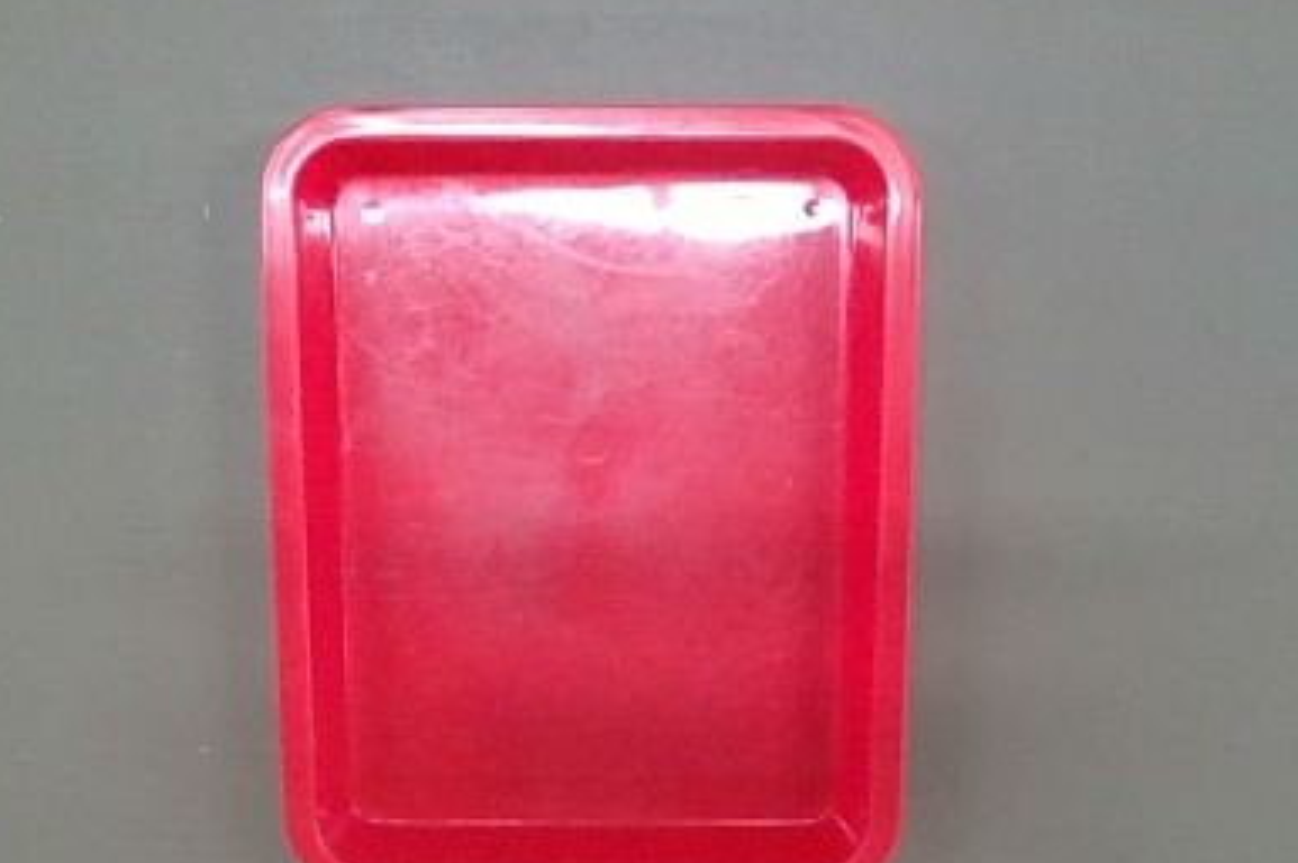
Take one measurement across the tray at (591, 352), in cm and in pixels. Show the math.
Physical size ≈ 26.1 cm
Opposite edges: (274, 503), (908, 503)
Size in pixels = 908 − 274 = 634 px
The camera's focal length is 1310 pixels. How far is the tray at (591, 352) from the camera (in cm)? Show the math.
Depth = focal length × physical size / size in pixels = 1310 × 26.1 / 634 = 53.9 cm
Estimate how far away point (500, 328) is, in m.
0.557
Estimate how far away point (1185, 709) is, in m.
0.581
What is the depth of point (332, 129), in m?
0.519
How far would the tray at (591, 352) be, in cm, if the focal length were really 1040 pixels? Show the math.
Depth = focal length × physical size / size in pixels = 1040 × 26.1 / 634 = 42.8 cm
